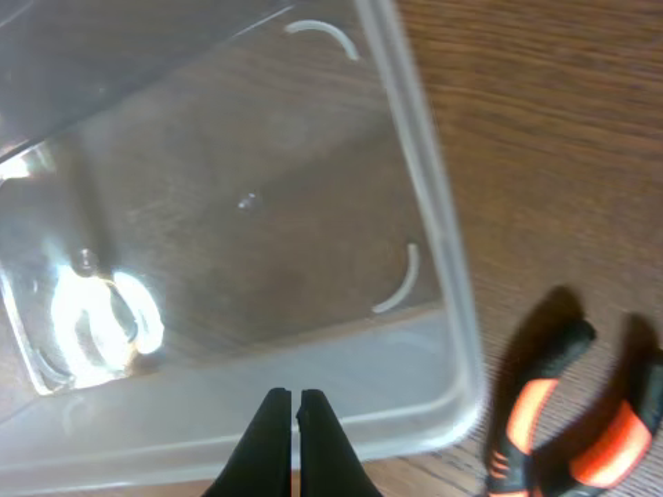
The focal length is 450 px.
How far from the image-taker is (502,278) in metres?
0.211

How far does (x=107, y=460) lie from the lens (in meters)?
0.293

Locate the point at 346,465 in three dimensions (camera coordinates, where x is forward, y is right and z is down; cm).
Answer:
(6.2, 0.2, 3.0)

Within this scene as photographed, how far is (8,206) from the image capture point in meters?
0.289

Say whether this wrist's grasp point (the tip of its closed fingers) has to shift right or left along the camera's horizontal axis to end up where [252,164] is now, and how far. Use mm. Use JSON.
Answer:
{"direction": "left", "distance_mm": 34}

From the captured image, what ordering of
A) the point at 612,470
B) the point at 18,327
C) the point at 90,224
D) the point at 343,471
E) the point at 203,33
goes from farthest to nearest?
the point at 18,327
the point at 90,224
the point at 203,33
the point at 612,470
the point at 343,471

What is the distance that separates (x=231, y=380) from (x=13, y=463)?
0.215 m

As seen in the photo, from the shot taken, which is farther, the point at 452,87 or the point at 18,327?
the point at 18,327

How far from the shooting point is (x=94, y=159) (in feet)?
0.864

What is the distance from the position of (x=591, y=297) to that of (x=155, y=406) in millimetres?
248

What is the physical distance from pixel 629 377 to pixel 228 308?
0.634 ft

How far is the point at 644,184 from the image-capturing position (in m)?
0.191

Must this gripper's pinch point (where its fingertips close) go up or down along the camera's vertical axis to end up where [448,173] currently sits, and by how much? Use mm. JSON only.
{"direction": "up", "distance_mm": 69}

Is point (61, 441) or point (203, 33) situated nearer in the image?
point (203, 33)

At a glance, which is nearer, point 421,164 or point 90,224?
point 421,164

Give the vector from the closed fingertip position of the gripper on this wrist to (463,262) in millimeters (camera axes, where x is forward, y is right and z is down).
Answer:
(119, 69, -28)

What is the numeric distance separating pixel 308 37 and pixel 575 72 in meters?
0.118

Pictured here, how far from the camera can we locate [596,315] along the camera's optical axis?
0.203 meters

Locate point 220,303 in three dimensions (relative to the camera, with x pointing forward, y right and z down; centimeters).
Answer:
(25.3, -6.4, 3.1)

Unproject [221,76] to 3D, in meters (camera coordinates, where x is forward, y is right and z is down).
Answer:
(0.233, -0.058, -0.091)

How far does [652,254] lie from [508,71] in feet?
0.316

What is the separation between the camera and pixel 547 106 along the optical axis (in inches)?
7.72

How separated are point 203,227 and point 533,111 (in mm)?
173

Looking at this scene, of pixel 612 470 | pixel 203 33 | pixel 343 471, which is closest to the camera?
pixel 343 471

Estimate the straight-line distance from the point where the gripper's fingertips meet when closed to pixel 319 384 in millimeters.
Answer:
152

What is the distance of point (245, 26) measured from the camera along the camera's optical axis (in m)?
0.226

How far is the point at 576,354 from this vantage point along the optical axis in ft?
0.634
